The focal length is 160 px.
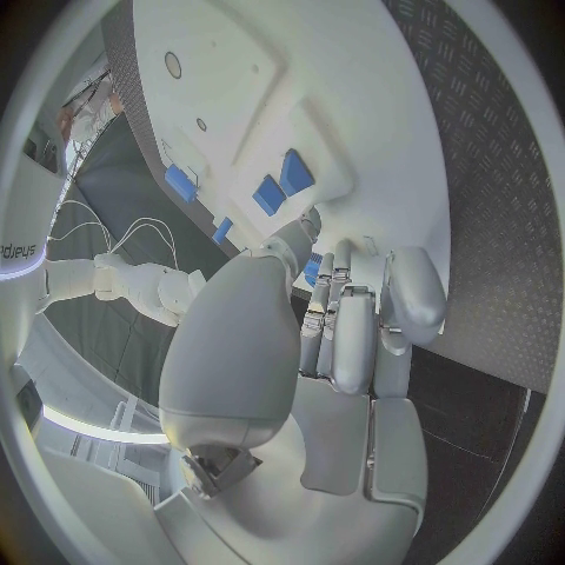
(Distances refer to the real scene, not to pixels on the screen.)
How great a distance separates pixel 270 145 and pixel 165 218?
3.797 feet

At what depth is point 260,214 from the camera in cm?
19.0

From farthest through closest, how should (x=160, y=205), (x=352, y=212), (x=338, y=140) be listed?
(x=160, y=205), (x=352, y=212), (x=338, y=140)

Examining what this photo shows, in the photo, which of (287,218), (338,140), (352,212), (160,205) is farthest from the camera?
(160,205)

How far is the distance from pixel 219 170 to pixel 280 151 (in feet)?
0.351

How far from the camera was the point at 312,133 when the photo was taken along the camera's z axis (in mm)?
73

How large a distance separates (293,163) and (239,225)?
16.2 centimetres

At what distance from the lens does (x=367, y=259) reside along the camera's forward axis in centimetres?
13.4

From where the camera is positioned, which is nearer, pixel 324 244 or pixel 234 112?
pixel 234 112

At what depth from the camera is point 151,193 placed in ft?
2.591

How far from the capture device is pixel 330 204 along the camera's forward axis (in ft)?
0.377

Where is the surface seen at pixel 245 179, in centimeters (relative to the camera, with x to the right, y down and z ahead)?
(-4.2, -8.7, 15.0)

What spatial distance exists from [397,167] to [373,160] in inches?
0.52

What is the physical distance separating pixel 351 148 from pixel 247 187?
0.119m

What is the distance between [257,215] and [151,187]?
114.9 centimetres

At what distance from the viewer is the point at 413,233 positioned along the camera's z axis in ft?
0.271

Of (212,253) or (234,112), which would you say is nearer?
(234,112)

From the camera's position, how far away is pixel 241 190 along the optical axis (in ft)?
0.557

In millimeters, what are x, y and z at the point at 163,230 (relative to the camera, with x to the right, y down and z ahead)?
(-845, -294, 879)

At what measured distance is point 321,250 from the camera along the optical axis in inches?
6.81

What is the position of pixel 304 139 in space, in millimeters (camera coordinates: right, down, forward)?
(11, -68, 78)

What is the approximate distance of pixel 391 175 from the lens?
6.8 centimetres

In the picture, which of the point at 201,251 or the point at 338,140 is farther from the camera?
the point at 201,251
